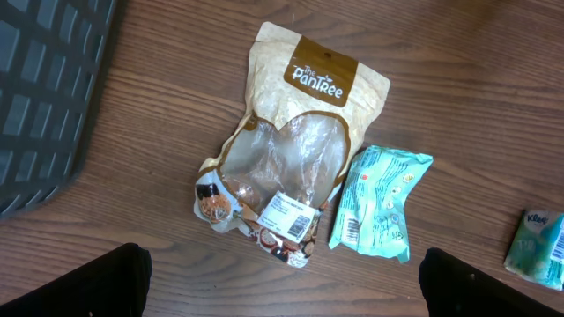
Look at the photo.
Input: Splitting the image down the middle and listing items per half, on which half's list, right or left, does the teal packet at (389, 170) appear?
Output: Right.
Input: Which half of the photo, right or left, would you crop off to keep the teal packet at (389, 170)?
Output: Left.
